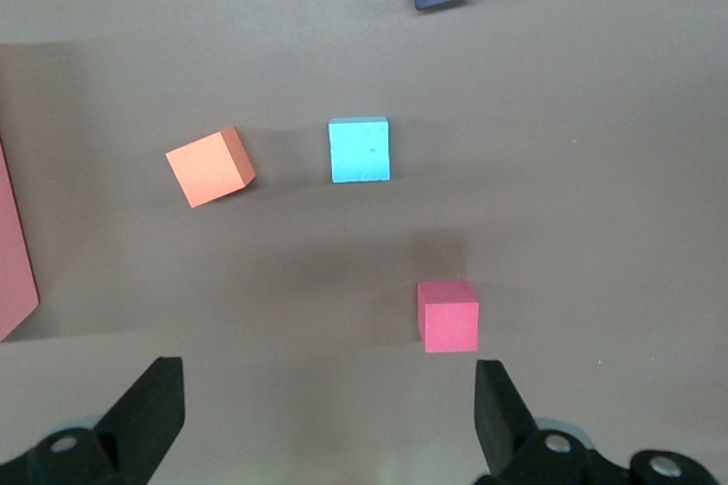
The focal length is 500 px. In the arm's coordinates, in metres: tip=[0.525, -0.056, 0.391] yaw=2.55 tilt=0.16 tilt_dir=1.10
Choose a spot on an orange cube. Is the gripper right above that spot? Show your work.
Orange cube: pixel (212, 166)
Going straight down, the gripper lands at: (345, 164)
Error right in the image ~ -0.132 m
Error up in the image ~ 0.001 m
Image right, in the arm's axes = (cos(yaw), sin(yaw)) = (cos(2.55), sin(2.55)) = (-0.830, 0.558)
Image up, in the arm's axes = (-sin(yaw), cos(yaw)) = (-0.558, -0.830)
Move = error right * image right + error up * image up = -0.132 * (-0.830, 0.558) + 0.001 * (-0.558, -0.830) = (0.109, -0.074) m
New position = tip + move = (0.525, -0.056) + (0.109, -0.074) = (0.634, -0.130) m
Distance to move = sqrt(0.109**2 + (-0.074)**2) = 0.132 m
Lined up (within 0.02 m)? 0.132 >= 0.02, so no
